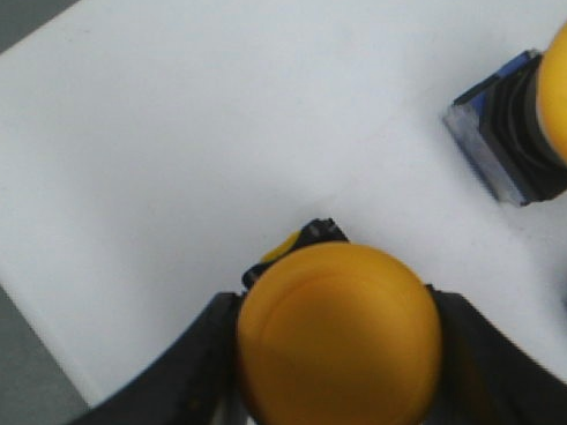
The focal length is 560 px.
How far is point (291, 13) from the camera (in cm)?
17.7
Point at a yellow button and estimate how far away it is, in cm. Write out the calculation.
Position in the image: (338, 325)
Edges: (238, 352), (440, 352)
Span in the image = 440 - 238 = 202 px
True span: about 3.7 cm
Distance from the camera = focal length * true span / span in the image = 560 * 3.7 / 202 = 10.3 cm
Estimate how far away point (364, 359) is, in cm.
10.2
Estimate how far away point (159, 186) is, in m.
0.17
